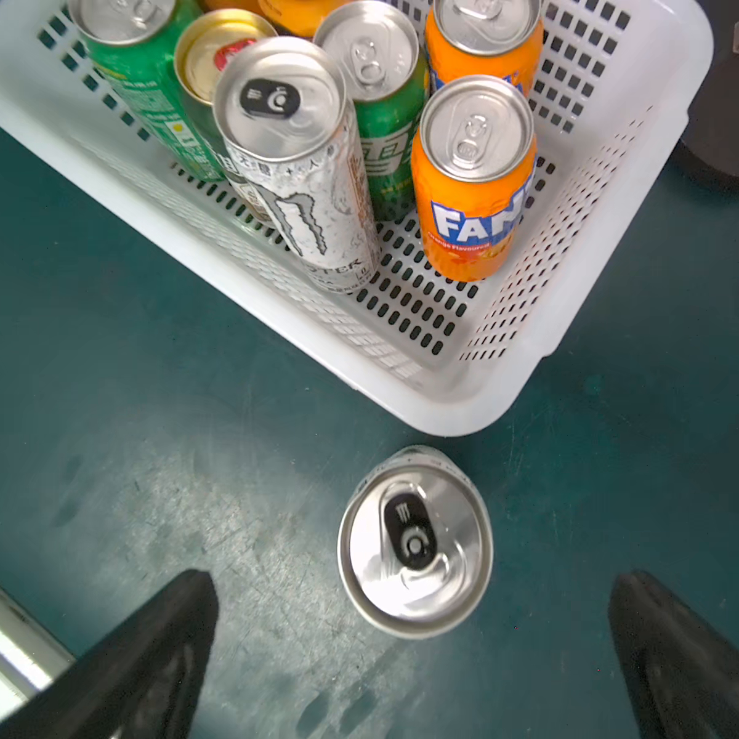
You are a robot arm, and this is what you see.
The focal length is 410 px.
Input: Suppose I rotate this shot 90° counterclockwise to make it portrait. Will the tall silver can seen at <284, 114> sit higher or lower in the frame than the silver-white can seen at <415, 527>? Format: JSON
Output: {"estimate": "lower"}
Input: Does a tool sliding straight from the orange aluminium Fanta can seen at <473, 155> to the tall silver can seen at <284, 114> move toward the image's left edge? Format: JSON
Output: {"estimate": "yes"}
